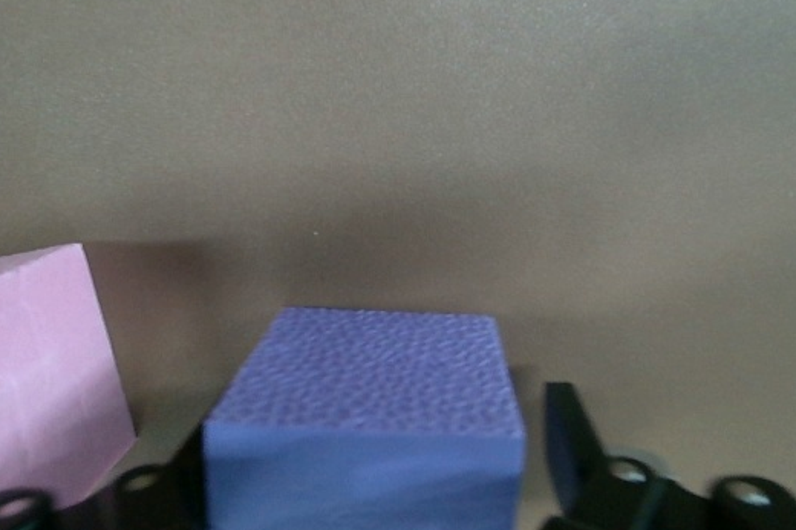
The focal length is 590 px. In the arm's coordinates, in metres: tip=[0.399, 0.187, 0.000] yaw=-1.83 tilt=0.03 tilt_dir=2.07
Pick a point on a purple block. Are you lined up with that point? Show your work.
Purple block: at (365, 423)
Spot straight below the gripper: (400, 403)
Gap right in the picture ≈ -0.003 m
Gap up in the picture ≈ 0.023 m, after correcting for the viewing angle (in raw pixels, the point is below the landing spot)
Picture right, in the arm's axes = (cos(yaw), sin(yaw)) = (cos(-1.83), sin(-1.83)) = (-0.256, -0.967)
Picture up, in the arm's axes = (-sin(yaw), cos(yaw)) = (0.967, -0.256)
Move = gap right × picture right + gap up × picture up = -0.003 × (-0.256, -0.967) + 0.023 × (0.967, -0.256) = (0.023, -0.003) m
Goal = tip + move = (0.399, 0.187) + (0.023, -0.003) = (0.422, 0.184) m
Length of the move = √(0.023² + (-0.003)²) = 0.023 m
Lined up (within 0.02 m)? 0.023 ≥ 0.02, so no
